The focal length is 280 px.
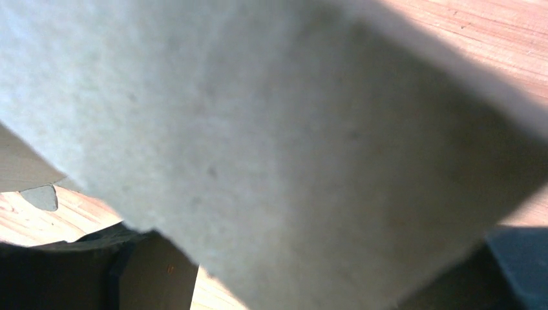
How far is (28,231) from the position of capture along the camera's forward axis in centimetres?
21.7

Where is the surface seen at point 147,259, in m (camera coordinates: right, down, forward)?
(-0.034, 0.029, 0.074)

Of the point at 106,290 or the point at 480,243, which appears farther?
the point at 106,290

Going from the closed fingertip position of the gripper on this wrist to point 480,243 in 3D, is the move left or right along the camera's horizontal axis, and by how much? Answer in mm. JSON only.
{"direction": "right", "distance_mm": 31}

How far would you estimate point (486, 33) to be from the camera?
142mm

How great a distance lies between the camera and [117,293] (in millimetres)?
61

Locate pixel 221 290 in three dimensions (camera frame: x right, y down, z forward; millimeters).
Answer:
(-34, 93, 186)

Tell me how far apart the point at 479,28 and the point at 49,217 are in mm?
310

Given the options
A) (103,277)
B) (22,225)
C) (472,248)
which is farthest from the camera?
(22,225)

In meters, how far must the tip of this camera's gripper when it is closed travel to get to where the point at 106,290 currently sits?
0.10

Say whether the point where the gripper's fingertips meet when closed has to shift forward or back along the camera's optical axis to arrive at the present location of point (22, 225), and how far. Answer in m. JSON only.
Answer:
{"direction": "forward", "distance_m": 0.068}

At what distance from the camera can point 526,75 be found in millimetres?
140

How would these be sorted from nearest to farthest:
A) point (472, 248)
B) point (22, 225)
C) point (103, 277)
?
point (472, 248) → point (103, 277) → point (22, 225)

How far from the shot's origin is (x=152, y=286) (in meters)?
0.08

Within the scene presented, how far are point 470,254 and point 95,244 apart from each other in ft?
0.24

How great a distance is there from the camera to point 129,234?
0.249 ft

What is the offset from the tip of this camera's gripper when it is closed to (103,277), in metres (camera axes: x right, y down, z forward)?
(-0.028, 0.007, -0.094)

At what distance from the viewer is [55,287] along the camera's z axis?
0.157 feet

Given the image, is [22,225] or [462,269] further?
[22,225]

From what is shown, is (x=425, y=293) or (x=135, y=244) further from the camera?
(x=135, y=244)

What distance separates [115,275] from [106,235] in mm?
21

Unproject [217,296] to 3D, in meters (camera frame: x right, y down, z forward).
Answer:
(-0.037, 0.098, 0.188)

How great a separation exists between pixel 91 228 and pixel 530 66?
0.29 meters

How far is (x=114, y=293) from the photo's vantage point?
61 mm

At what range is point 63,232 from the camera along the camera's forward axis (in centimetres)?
21.0

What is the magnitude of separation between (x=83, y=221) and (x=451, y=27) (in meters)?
0.27

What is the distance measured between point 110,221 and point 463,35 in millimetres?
251
